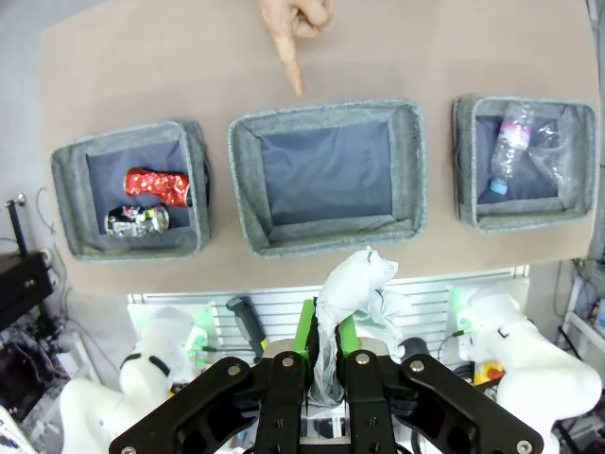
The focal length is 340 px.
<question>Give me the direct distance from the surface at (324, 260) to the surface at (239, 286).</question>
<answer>approximately 0.17 meters</answer>
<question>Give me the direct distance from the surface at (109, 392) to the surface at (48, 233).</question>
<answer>approximately 1.55 meters</answer>
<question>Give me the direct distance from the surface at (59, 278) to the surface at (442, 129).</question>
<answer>approximately 2.08 meters</answer>
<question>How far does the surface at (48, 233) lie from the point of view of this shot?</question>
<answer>approximately 1.57 meters</answer>
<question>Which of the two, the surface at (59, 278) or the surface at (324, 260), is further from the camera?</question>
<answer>the surface at (59, 278)</answer>
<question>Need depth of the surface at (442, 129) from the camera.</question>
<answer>approximately 0.54 meters</answer>
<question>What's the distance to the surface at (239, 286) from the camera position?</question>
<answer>approximately 0.64 meters</answer>
